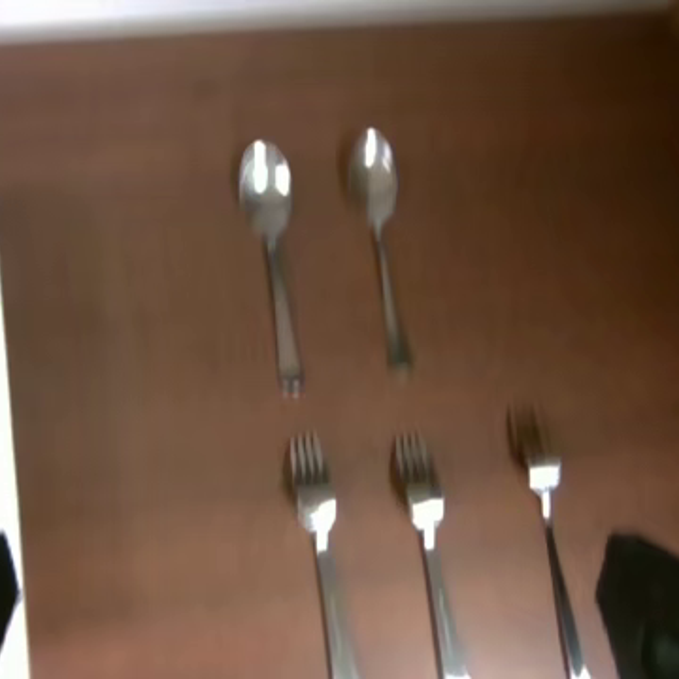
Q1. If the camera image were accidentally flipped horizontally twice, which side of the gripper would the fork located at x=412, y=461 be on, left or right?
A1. Right.

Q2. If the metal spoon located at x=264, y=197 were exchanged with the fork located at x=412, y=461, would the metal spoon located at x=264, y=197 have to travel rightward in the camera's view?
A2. Yes.

